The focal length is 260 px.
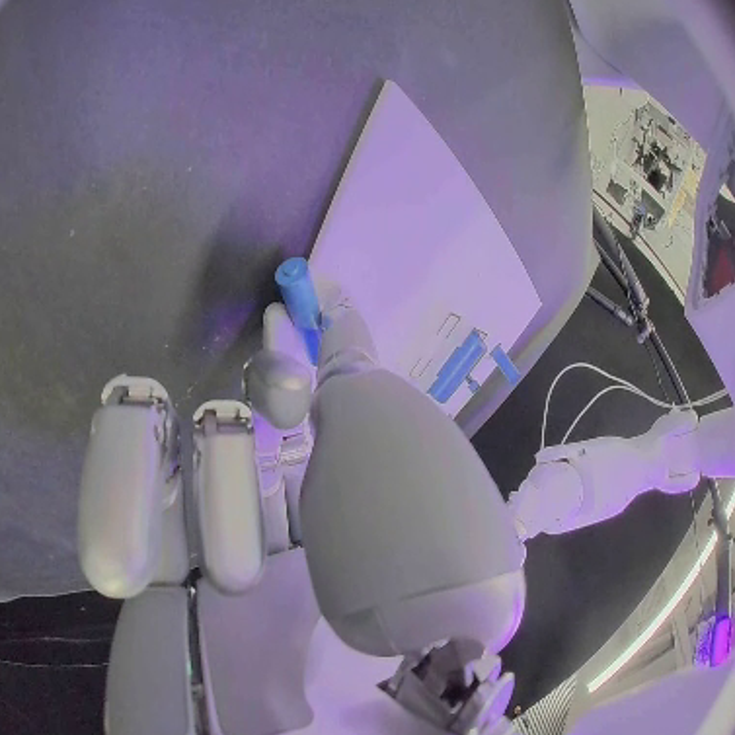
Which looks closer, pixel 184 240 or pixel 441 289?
pixel 184 240

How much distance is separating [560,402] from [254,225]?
866 millimetres

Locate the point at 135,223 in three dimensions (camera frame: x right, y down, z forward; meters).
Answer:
(-0.078, -0.042, 0.063)

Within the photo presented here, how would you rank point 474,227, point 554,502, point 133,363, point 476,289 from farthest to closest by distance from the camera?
point 554,502
point 476,289
point 474,227
point 133,363

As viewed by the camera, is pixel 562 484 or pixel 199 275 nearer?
pixel 199 275

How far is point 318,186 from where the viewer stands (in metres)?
0.098

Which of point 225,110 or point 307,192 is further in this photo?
point 307,192

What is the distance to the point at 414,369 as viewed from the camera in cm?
22.0

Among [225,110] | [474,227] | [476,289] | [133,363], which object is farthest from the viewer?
[476,289]

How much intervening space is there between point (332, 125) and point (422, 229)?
0.233ft

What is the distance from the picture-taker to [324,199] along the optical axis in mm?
103

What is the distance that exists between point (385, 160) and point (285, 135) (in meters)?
0.045

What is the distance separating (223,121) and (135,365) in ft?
0.302

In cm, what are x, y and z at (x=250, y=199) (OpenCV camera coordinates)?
(-4.2, -5.2, 8.6)

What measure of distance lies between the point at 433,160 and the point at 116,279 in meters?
0.148

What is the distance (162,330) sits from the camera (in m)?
0.092

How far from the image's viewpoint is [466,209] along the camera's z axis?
0.152 meters

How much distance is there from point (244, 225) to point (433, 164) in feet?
0.310

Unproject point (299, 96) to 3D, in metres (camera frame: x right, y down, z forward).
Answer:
(-0.021, -0.077, 0.072)

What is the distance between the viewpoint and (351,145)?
3.72 inches

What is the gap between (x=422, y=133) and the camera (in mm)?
105

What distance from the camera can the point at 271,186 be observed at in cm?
8.7

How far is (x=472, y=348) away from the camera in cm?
21.9
